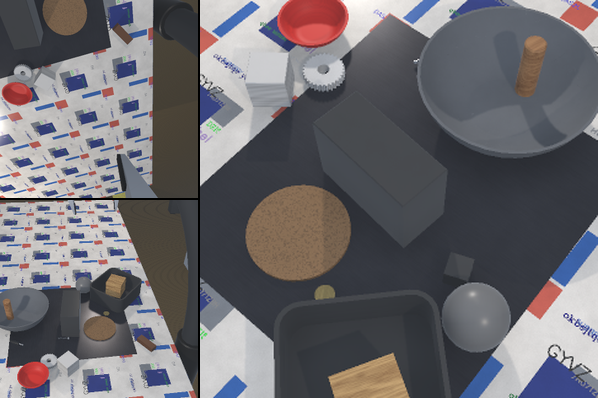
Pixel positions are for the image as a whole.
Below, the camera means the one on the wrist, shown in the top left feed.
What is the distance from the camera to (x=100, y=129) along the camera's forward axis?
2.177ft

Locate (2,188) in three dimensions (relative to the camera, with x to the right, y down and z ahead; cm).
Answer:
(-44.1, 41.2, 80.2)

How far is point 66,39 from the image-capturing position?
0.435 metres

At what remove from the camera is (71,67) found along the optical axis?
485 mm

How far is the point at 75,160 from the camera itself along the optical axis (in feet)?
2.498

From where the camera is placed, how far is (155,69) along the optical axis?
1.344 meters

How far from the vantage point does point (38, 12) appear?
1.276 ft

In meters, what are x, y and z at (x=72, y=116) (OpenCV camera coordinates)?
(-0.091, 0.061, 0.600)

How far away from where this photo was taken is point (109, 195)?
1039 mm

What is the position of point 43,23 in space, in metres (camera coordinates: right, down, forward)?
(-0.128, -0.174, 0.404)

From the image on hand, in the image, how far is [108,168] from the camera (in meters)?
0.848

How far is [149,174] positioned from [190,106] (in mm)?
994

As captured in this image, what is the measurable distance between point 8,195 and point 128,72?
818mm

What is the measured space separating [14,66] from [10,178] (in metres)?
0.555

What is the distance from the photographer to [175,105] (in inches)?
64.18

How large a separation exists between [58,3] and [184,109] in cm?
161.5
